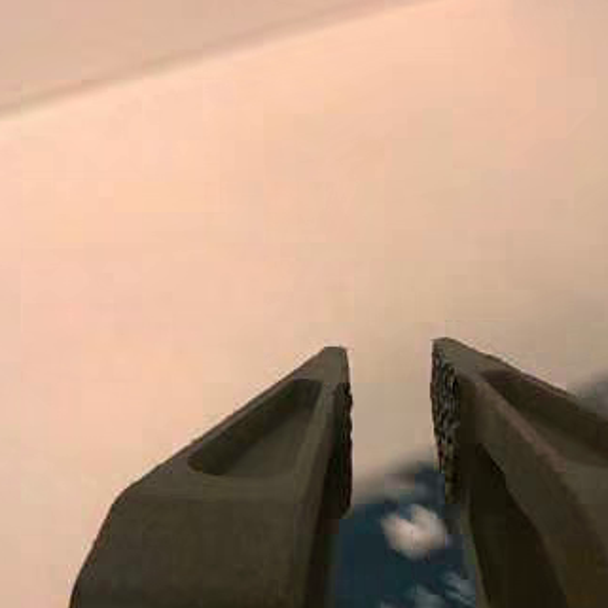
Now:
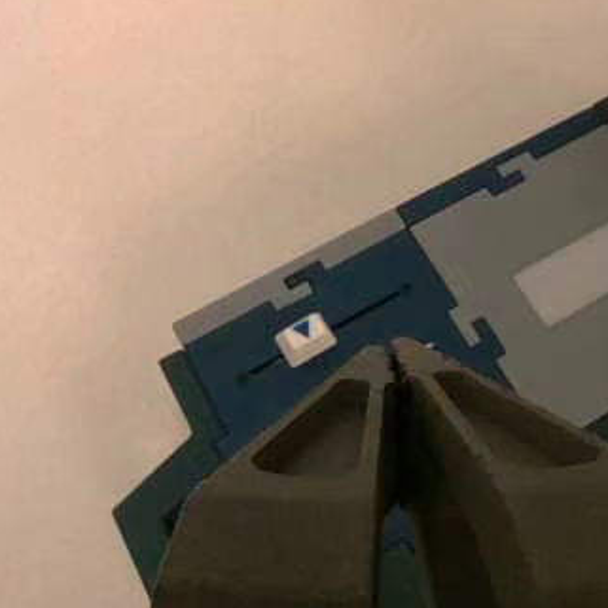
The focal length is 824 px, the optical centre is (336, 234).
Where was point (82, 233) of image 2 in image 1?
[218, 413]
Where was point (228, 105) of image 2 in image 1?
[354, 316]
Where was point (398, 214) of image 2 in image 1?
hidden
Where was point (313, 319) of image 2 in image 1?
[428, 510]
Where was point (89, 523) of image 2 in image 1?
out of view
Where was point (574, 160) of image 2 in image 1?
out of view
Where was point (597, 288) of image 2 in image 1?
out of view
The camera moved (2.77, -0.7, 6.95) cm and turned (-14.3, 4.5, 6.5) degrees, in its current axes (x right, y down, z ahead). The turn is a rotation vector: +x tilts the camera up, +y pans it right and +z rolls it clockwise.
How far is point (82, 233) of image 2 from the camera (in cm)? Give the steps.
Match in image 1: (218, 413)
Lens distortion: small
With the camera's turn undone = (218, 413) rotated by (14.3, -4.5, -6.5) degrees = (164, 222)
Shift in x = 164 - 82 = 82 px
Pixels from centre = 164 - 336 = -172 px
Depth = (focal length * move right - pixels from centre * move ahead) / shift = (824 * 2.77 - (-172) * 6.95) / 82 = (2282.48 - (-1195.4)) / 82 = 3477.88 / 82 = 42.4 cm
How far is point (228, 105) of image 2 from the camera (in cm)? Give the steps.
Match in image 1: (354, 316)
Lens distortion: small
With the camera's turn undone = (354, 316) rotated by (14.3, -4.5, -6.5) degrees = (286, 111)
Shift in x = 286 - 228 = 58 px
Pixels from centre = 286 - 336 = -50 px
Depth = (focal length * move right - pixels from centre * move ahead) / shift = (824 * 2.77 - (-50) * 6.95) / 58 = (2282.48 - (-347.5)) / 58 = 2629.98 / 58 = 45.3 cm
